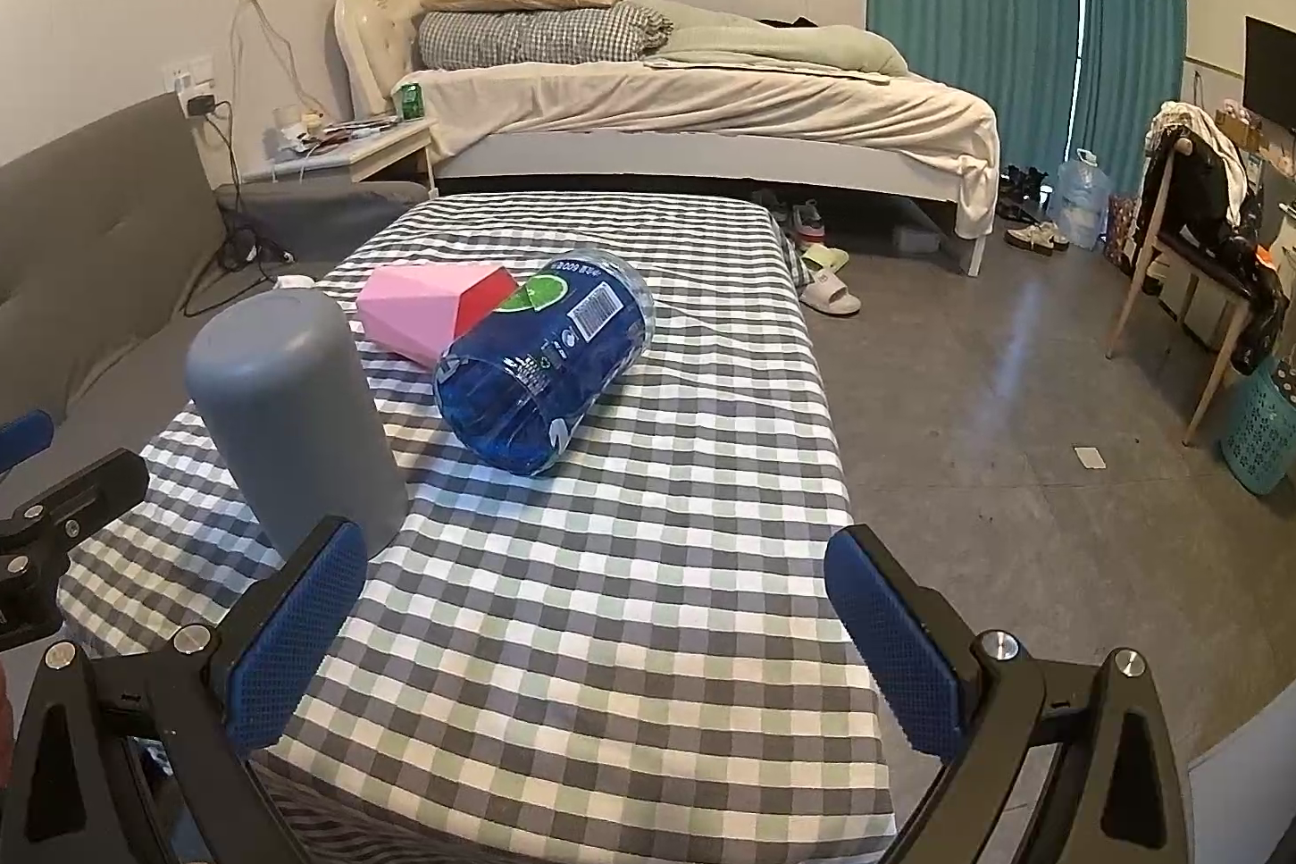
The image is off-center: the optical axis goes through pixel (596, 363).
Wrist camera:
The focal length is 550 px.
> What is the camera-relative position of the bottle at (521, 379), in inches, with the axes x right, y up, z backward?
(-1.2, -0.2, -8.3)
